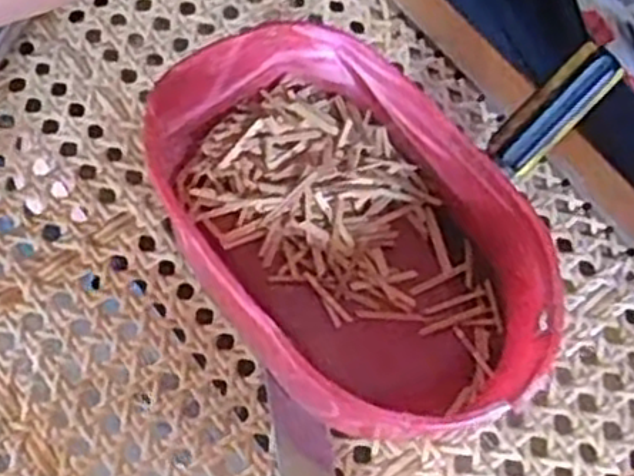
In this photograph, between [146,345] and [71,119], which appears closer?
[146,345]

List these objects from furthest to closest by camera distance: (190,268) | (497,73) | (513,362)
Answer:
(497,73)
(190,268)
(513,362)

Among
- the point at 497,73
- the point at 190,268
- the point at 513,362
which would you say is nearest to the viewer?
the point at 513,362

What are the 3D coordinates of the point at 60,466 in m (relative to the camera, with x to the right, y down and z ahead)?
(-0.106, 0.094, 0.377)

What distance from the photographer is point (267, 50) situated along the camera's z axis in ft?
1.351

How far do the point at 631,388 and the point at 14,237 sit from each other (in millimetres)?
286

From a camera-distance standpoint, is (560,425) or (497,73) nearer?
(560,425)

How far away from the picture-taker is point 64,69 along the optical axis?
453 mm

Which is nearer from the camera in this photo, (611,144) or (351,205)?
(351,205)

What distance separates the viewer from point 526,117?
1.373 ft

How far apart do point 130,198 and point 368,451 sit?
158 millimetres

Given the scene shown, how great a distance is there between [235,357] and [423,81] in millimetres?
171

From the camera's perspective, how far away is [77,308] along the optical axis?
1.330 ft

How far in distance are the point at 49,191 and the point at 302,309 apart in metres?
0.131

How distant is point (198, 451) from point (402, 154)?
0.162m

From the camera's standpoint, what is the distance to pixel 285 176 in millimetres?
418

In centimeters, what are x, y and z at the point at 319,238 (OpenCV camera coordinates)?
(0.1, 0.0, 41.0)

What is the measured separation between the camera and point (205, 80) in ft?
1.321

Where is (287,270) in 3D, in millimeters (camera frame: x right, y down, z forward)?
(-13, 14, 411)

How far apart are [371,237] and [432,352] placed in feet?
0.193

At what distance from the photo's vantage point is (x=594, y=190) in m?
0.452

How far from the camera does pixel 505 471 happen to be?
0.393 meters

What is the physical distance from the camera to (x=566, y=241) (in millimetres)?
440
